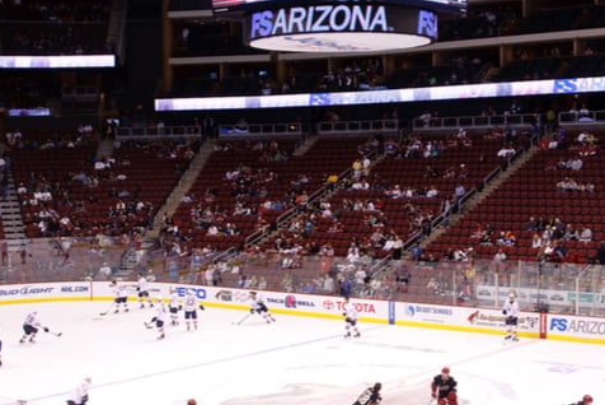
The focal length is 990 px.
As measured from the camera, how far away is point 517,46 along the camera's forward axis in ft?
130

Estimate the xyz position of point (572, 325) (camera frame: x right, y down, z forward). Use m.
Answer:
(6.76, 3.07, 24.37)

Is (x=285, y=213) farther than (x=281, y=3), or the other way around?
(x=285, y=213)

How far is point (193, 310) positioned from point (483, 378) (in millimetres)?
9694

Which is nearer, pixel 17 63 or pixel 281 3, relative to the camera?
pixel 281 3

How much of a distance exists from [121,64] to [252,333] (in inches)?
896

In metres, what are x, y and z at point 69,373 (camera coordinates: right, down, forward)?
(-4.89, 3.60, 20.97)

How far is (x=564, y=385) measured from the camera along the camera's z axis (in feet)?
63.0

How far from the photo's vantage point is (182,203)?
38993 mm

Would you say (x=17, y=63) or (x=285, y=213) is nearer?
(x=285, y=213)

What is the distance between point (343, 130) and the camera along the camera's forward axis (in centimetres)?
4272

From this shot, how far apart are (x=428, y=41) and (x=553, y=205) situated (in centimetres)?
1137

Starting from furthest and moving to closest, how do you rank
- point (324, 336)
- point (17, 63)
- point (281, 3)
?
point (17, 63) → point (324, 336) → point (281, 3)

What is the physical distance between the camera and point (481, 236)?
29.7 metres

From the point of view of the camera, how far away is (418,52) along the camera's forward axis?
4225 centimetres

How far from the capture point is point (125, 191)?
40.4m

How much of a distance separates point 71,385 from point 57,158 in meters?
24.4

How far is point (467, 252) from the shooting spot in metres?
29.0

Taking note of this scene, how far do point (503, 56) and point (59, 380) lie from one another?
24.4 m

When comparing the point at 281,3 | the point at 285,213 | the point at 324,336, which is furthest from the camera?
the point at 285,213

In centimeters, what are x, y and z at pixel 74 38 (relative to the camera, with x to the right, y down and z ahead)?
(-1011, -724, 4459)

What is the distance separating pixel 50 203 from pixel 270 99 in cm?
972

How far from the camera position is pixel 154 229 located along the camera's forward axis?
125ft
